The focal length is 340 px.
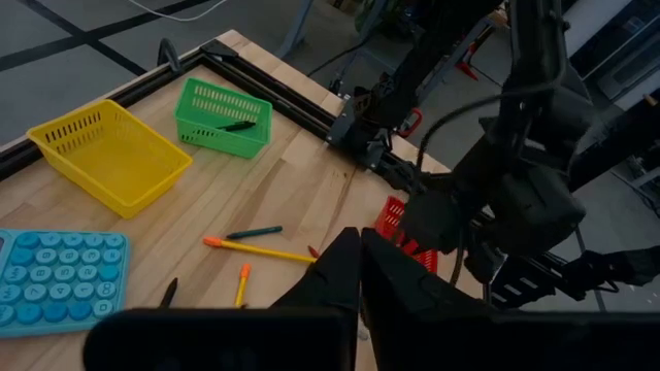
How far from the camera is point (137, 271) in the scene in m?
0.403

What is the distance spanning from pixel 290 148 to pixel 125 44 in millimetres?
1798

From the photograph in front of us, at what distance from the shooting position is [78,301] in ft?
1.108

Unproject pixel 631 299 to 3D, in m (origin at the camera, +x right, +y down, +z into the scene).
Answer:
(2.485, 0.919, 2.742)

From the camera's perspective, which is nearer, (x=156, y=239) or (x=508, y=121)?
(x=508, y=121)

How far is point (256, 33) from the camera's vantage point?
2587 millimetres

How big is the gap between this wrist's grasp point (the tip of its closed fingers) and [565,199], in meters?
0.274

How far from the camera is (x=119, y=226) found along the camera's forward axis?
1.391 ft

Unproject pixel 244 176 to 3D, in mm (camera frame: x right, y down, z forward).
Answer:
(-147, -20, 565)

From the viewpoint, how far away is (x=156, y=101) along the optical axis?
1.882ft

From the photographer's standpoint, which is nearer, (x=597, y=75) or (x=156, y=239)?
(x=156, y=239)

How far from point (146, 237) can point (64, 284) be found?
104 millimetres

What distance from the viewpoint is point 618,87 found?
532.0cm

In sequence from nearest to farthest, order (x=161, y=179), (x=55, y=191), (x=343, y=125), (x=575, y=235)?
1. (x=55, y=191)
2. (x=161, y=179)
3. (x=343, y=125)
4. (x=575, y=235)

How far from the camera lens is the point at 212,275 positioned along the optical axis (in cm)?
44.2

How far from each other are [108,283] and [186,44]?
215.3cm

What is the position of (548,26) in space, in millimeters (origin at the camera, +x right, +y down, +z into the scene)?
(226, -170, 346)

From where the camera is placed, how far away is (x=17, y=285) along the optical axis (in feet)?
1.057

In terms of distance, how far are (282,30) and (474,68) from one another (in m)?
2.861

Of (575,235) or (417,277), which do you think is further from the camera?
(575,235)

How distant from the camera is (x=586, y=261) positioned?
753 millimetres

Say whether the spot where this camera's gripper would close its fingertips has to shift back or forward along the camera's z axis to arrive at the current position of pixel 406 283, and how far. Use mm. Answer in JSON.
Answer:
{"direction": "back", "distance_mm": 42}

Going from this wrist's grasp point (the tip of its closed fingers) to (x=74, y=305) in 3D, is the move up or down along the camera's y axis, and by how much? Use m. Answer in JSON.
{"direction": "down", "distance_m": 0.099}

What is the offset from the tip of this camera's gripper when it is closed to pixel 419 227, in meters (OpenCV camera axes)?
(0.089, 0.025, 0.271)

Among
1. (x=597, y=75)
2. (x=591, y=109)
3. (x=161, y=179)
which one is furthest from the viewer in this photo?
(x=597, y=75)

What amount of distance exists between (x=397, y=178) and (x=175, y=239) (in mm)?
455

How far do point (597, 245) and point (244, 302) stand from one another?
11.589ft
